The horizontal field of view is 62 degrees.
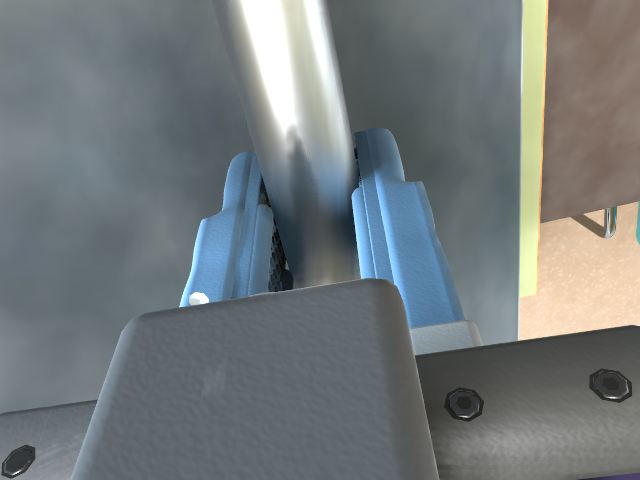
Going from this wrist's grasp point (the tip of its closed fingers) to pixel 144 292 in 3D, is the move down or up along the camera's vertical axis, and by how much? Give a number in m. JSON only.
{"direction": "down", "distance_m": 0.035}

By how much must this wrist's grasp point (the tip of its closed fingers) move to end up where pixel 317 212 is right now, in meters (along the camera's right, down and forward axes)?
(0.000, 0.011, -0.030)

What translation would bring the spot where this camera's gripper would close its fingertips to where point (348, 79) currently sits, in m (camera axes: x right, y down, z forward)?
(0.011, -0.040, 0.035)

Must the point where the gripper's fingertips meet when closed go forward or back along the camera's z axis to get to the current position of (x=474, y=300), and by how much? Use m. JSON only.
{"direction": "forward", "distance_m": 0.136}

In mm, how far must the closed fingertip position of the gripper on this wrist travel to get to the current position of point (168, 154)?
48

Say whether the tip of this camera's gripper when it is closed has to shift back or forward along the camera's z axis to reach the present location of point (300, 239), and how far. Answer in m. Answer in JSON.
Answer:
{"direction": "back", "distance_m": 0.024}

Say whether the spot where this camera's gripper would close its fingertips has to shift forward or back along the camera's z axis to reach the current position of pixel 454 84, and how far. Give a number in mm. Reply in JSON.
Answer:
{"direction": "forward", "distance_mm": 66}

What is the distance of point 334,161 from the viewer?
0.123 metres

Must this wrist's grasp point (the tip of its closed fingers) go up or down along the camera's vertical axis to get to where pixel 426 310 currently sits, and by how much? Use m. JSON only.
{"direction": "down", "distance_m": 0.030}

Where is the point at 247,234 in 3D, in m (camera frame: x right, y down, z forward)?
(-0.016, -0.001, 0.120)

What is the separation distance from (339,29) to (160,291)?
0.108 meters

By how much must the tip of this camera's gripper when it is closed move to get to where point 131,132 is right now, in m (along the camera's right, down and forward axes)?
(-0.055, -0.014, -0.002)

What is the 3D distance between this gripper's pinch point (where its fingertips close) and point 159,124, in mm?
51

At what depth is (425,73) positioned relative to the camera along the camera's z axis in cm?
21.2

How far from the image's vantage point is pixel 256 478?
0.042 m

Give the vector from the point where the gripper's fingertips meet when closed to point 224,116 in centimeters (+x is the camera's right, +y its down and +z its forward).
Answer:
(-3.0, -2.2, 1.3)

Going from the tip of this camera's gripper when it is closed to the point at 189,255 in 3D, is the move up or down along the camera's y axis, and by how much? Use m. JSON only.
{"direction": "down", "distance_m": 0.023}

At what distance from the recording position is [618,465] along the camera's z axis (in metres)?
0.058

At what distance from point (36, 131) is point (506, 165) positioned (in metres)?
0.209

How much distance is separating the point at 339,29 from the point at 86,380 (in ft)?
0.478
